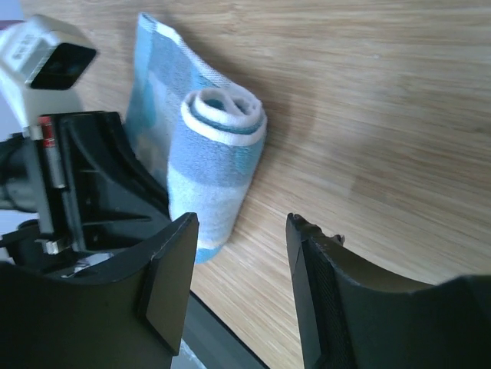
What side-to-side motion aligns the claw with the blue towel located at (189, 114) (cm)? left 2.6
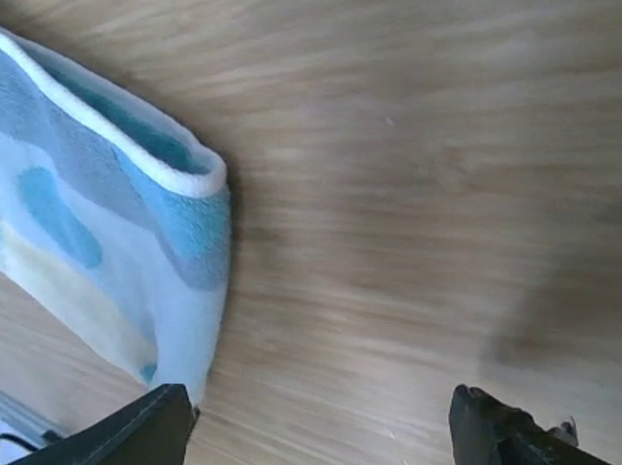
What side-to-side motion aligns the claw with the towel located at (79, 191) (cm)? left 8.3
